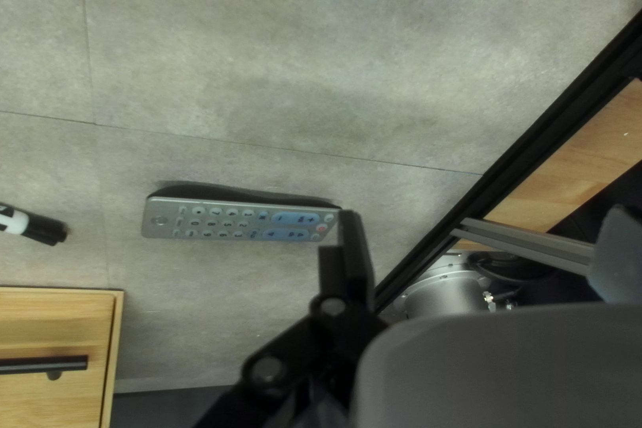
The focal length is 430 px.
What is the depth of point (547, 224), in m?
0.467
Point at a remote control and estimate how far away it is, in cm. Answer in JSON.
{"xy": [192, 211], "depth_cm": 30.3}
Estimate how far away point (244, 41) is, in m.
0.231
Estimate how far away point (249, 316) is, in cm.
54.1
